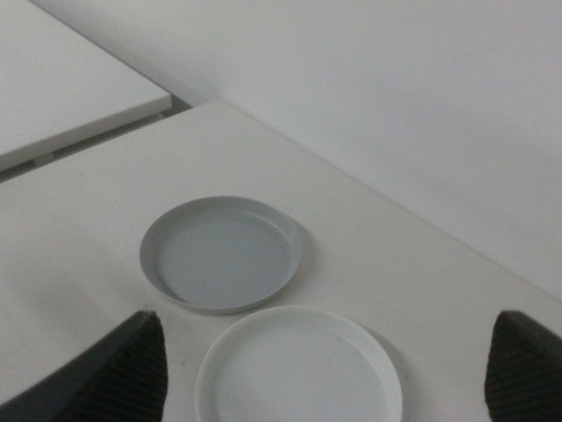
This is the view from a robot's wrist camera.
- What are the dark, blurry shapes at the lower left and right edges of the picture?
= They look like the fingers of the gripper.
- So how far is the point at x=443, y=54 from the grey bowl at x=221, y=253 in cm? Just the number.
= 33.3
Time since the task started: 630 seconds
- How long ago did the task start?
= 630 seconds ago.
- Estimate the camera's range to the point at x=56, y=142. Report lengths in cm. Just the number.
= 79.8
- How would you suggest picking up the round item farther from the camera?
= Grip it by the rim.
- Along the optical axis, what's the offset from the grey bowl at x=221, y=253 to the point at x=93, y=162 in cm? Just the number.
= 11.5
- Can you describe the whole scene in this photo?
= Two shallow round dishes, one grey and one white, sit empty on a pale surface beside a plain light wall. Part of a raised white surface shows at the upper left. Dark gripper fingers come into view at the lower left and right edges.
